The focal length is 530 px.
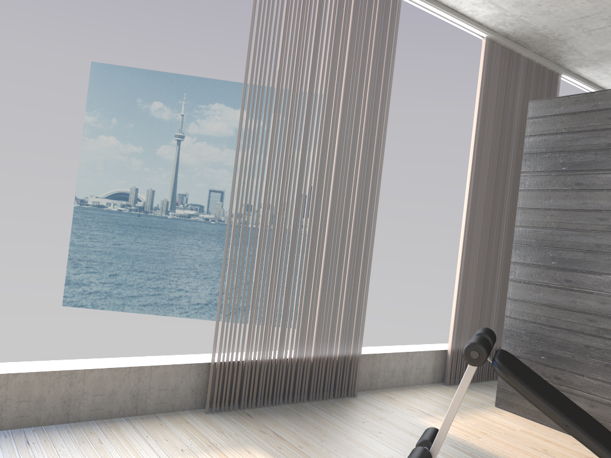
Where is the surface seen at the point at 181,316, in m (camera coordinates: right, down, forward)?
(-7.56, 5.31, 32.17)

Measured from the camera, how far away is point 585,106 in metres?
3.37

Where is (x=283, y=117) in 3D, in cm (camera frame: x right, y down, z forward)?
(-13, -65, 307)

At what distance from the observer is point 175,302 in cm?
3211

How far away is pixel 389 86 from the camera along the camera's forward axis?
3.55 meters

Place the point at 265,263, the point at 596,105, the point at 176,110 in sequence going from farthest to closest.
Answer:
1. the point at 176,110
2. the point at 596,105
3. the point at 265,263

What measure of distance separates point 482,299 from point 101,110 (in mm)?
31517

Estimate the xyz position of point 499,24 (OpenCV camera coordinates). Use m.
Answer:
(1.45, -1.53, 3.96)

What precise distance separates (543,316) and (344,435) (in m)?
1.58

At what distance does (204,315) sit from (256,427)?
30.4 meters

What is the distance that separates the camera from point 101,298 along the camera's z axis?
31.7 meters

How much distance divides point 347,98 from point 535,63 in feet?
6.98

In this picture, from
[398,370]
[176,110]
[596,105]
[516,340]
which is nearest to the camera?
[596,105]

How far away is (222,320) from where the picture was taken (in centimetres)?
293

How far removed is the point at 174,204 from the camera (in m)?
32.1

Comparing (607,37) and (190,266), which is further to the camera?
(190,266)

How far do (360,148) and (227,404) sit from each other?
5.80 feet

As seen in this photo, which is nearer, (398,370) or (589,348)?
(589,348)

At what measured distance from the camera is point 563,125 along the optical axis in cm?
348

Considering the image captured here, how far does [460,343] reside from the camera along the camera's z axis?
4.16 metres

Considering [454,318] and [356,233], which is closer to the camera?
[356,233]

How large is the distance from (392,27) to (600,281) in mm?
2072

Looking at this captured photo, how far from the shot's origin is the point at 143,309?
31932 mm
